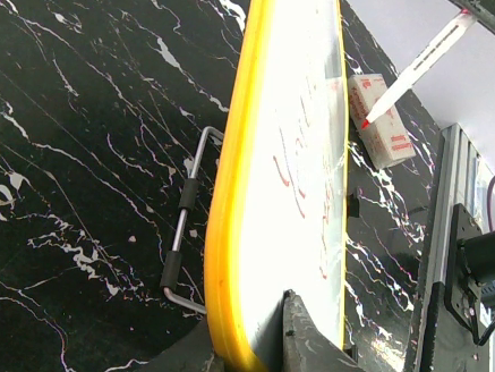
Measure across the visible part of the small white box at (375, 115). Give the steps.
Physical size ≈ 11.5 cm
Opposite edges: (357, 75), (397, 164)
Size in pixels = √((397 − 357)² + (164 − 75)²) = 98 px
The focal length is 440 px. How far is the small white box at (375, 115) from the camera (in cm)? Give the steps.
Distance from the camera = focal length × physical size / size in pixels = 440 × 11.5 / 98 = 51.6 cm
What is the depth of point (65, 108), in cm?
27.9
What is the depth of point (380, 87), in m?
0.544
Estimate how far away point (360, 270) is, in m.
0.443
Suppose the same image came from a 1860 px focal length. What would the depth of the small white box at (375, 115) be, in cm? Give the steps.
Distance from the camera = focal length × physical size / size in pixels = 1860 × 11.5 / 98 = 218.3 cm
